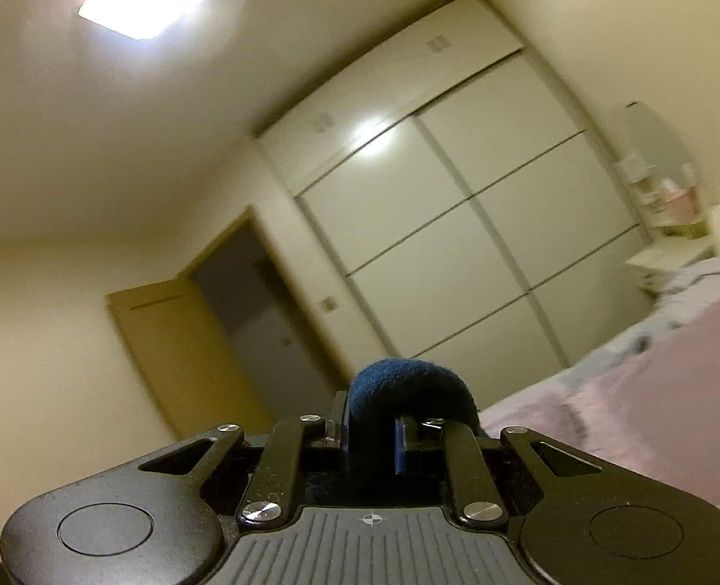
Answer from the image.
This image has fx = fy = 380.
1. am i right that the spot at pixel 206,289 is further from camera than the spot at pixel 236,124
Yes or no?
Yes.
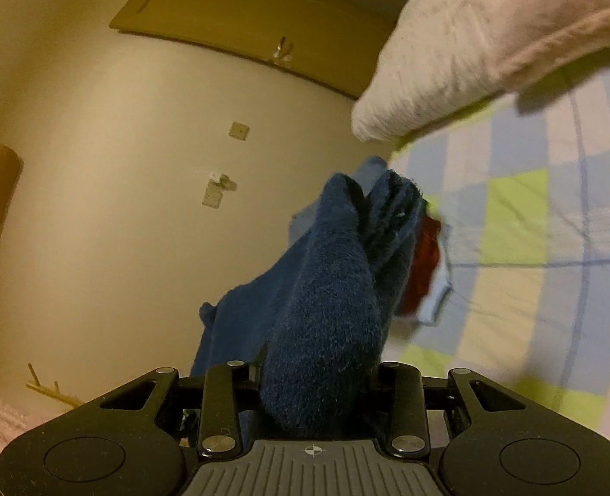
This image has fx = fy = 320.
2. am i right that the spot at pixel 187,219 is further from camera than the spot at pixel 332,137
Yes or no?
No.
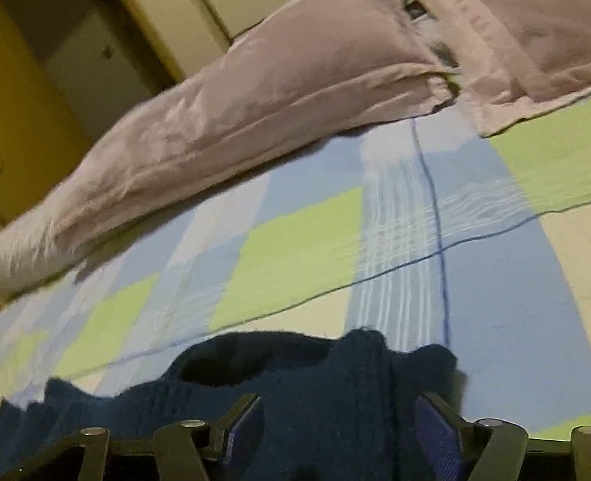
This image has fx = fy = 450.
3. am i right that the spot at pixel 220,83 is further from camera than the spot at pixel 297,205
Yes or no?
Yes.
